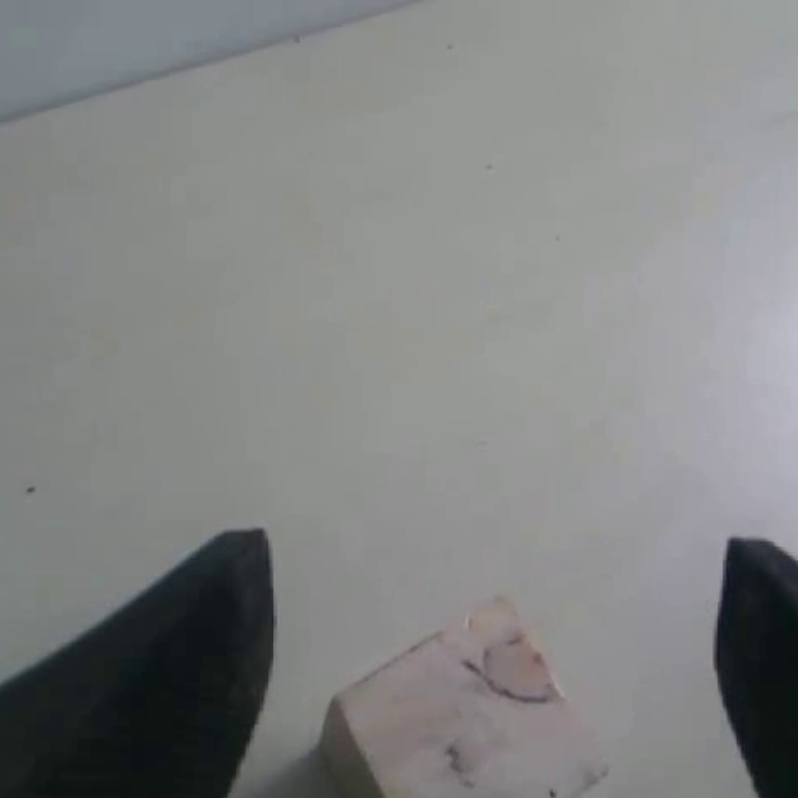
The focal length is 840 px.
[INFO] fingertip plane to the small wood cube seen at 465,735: 1.5 cm.
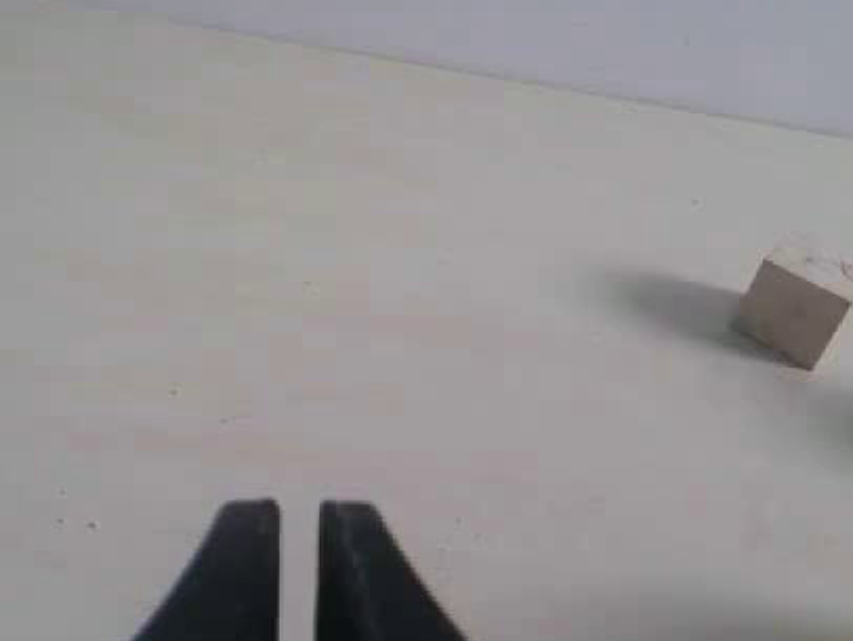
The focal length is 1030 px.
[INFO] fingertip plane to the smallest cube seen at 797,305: 32.4 cm.
